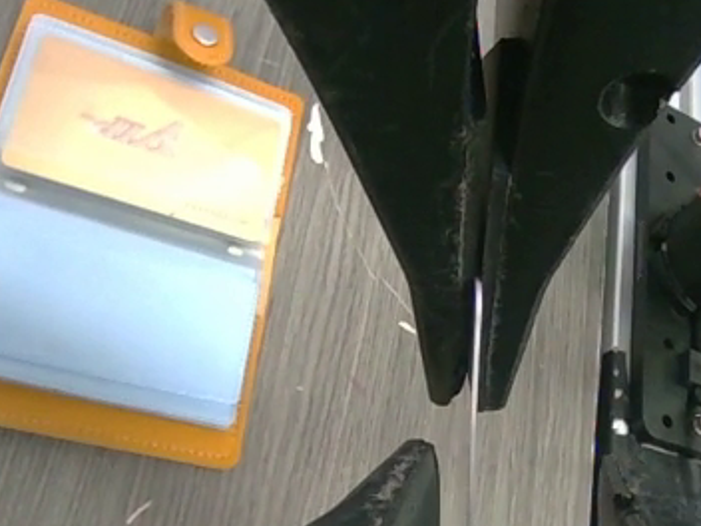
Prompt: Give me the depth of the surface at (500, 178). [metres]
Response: 0.106 metres

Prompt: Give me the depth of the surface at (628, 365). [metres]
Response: 0.388 metres

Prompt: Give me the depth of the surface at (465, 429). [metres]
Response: 0.343 metres

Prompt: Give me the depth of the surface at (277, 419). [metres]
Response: 0.317 metres

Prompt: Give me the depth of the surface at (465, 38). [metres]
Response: 0.083 metres

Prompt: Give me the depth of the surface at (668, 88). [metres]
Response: 0.089 metres

